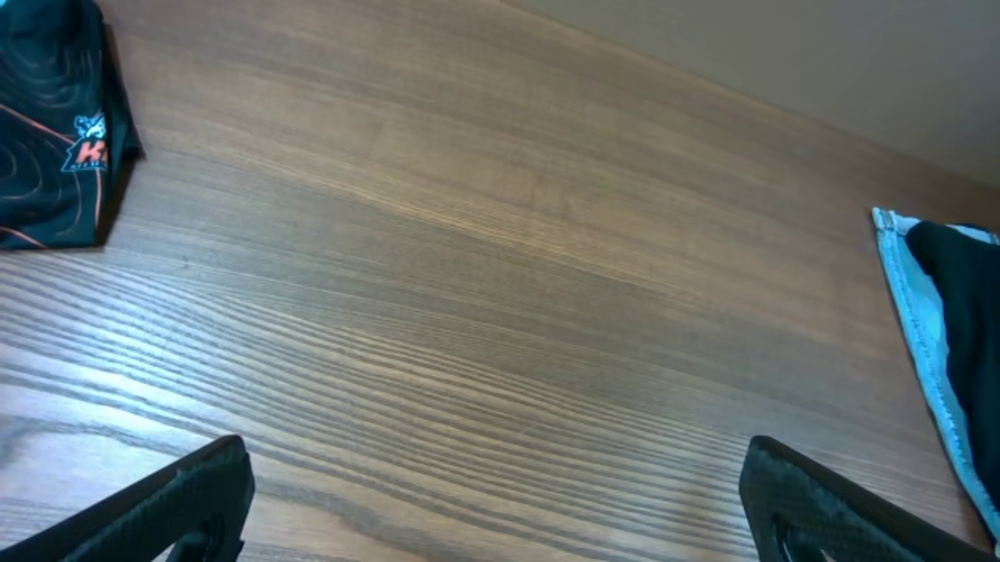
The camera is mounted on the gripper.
The dark sleeve fabric @ 67,133 has a depth from the camera of 14.7 inches.
To grasp the dark sleeve fabric @ 67,133, the jaws have to slide left.
